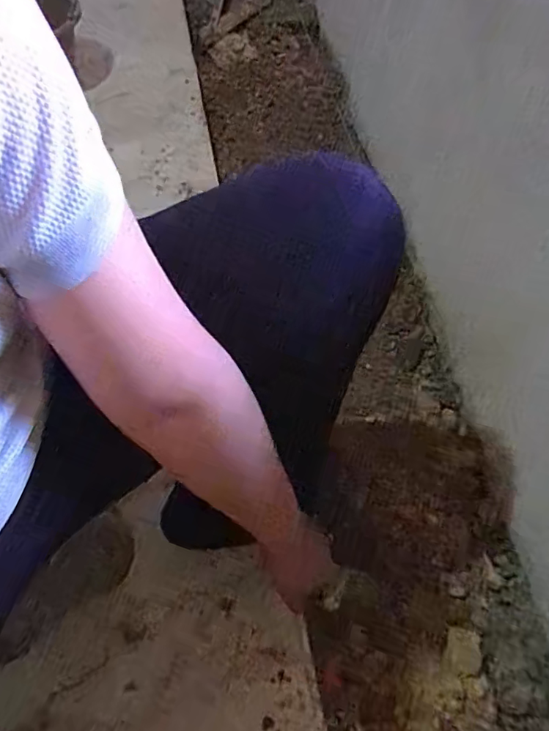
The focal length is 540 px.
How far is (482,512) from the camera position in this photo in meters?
0.884

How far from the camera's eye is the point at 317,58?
1.412 metres

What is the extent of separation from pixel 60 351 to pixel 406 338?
75.1 cm

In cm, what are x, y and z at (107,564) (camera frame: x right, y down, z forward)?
(-22.7, 26.5, 74.0)

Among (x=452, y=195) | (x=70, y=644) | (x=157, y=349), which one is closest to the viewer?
(x=157, y=349)

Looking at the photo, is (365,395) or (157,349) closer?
(157,349)

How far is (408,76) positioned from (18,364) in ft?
4.558

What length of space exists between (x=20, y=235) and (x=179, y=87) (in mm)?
1212

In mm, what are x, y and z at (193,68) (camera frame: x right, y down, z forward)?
(-213, -782, 1321)

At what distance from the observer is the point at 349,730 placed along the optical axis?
2.378ft

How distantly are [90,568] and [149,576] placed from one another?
80 mm

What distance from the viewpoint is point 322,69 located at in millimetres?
1403

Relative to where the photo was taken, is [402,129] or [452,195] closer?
[452,195]

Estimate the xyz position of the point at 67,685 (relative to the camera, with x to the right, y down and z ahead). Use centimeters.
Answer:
(-25.5, 38.6, 68.2)

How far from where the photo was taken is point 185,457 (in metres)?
0.436

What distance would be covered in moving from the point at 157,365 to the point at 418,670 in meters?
0.636

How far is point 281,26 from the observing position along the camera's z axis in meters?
1.474

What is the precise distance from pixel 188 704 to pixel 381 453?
1.465ft

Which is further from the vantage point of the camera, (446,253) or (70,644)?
(446,253)

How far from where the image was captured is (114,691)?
69.4 centimetres

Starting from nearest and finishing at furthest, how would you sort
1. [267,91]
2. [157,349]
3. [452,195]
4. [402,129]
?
1. [157,349]
2. [452,195]
3. [267,91]
4. [402,129]

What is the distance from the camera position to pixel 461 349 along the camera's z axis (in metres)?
0.950

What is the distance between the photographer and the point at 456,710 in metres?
0.765
